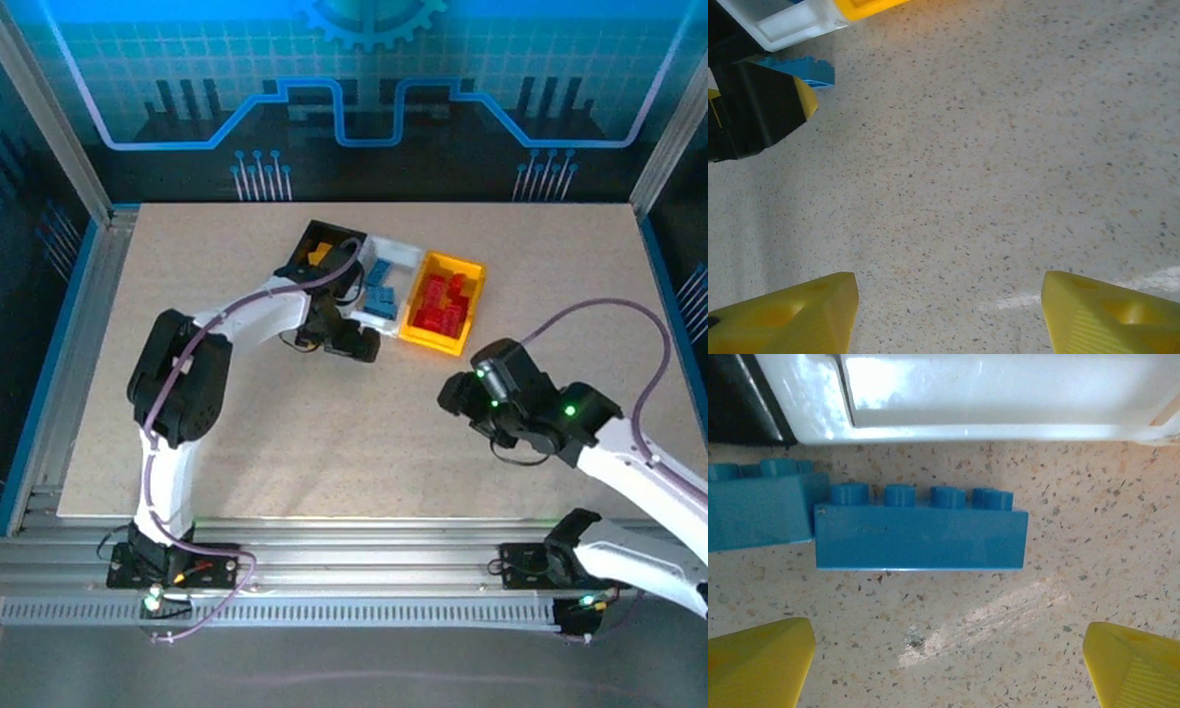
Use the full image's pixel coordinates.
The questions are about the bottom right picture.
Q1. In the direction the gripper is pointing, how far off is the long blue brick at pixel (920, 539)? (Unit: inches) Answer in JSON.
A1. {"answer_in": 0.3}

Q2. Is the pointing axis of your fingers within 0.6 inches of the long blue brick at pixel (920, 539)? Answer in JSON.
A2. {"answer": false}

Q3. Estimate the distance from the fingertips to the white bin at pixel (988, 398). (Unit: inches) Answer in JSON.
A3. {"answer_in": 2.8}

